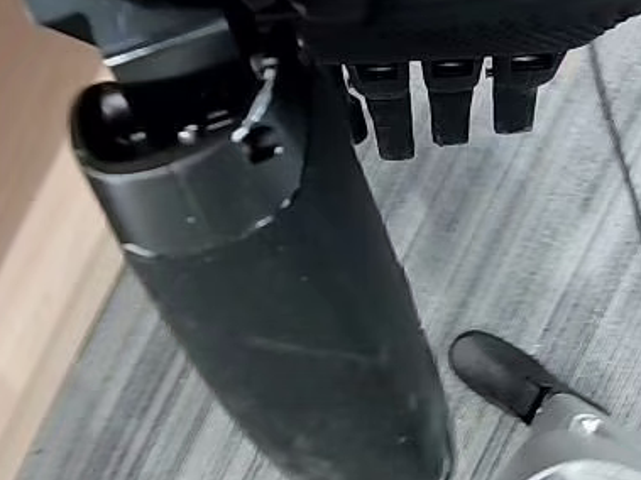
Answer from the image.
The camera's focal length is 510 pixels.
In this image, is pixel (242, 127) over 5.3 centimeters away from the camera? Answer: yes
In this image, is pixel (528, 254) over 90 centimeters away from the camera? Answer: no
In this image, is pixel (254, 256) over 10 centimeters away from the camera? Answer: no
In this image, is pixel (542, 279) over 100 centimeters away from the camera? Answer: no
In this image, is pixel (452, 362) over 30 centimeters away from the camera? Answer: yes
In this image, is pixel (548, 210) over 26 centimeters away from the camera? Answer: yes
